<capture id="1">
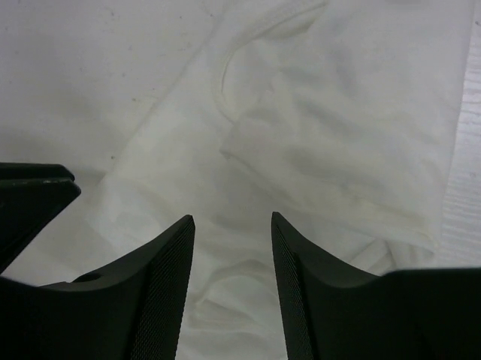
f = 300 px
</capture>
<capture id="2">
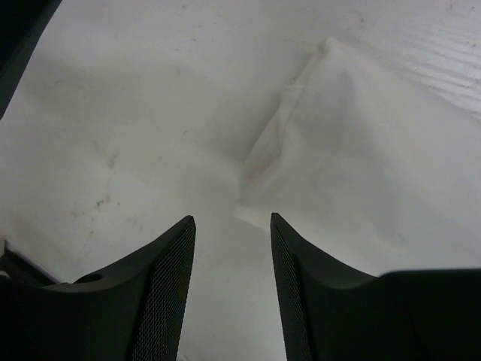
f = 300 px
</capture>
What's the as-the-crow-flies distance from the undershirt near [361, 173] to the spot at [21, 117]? That's roughly 335 millimeters.
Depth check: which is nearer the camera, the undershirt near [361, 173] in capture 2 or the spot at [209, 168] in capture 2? The undershirt near [361, 173] in capture 2 is closest.
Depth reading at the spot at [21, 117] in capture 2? The depth is 307 millimeters.
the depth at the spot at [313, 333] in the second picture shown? It's about 63 millimeters away.
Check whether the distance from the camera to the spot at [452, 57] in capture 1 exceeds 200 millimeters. no
